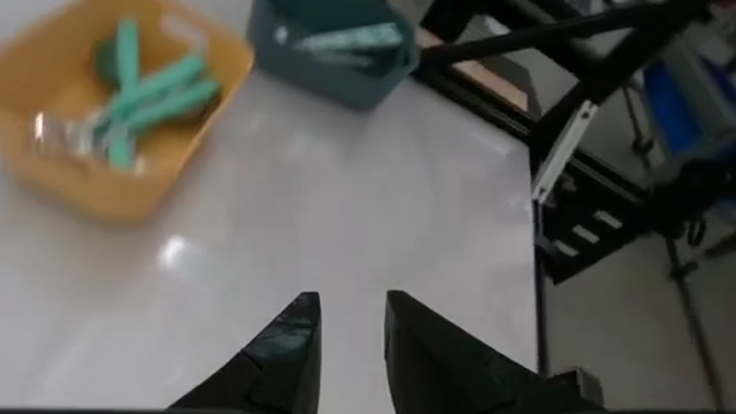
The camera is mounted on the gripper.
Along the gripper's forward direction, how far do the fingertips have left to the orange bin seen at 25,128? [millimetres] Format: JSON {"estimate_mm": 197}
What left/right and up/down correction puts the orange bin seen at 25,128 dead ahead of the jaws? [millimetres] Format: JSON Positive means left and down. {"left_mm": 183, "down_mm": -18}
